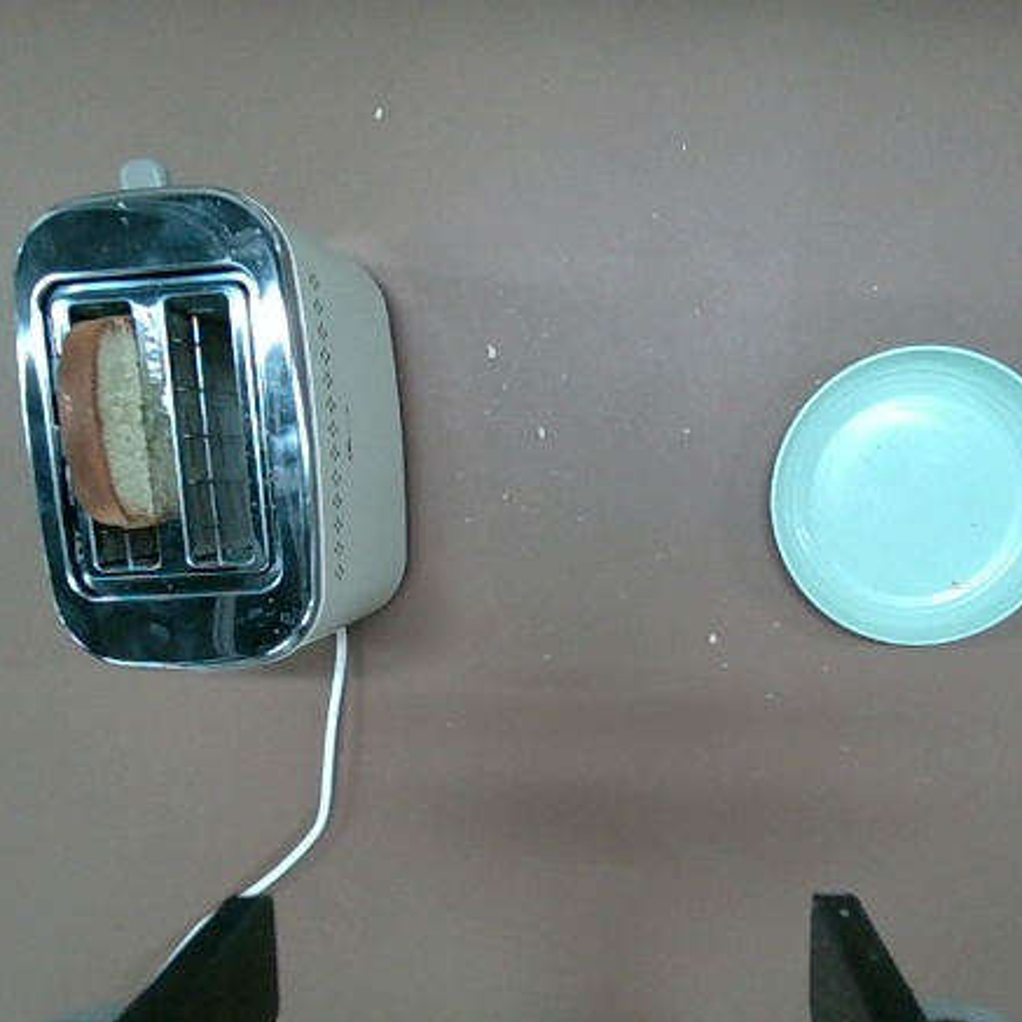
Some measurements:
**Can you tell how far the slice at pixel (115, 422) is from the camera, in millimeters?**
431 mm

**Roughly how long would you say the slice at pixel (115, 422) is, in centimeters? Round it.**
10 cm

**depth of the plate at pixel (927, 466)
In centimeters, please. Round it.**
61 cm

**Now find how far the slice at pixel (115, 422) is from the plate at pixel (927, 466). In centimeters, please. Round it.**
48 cm

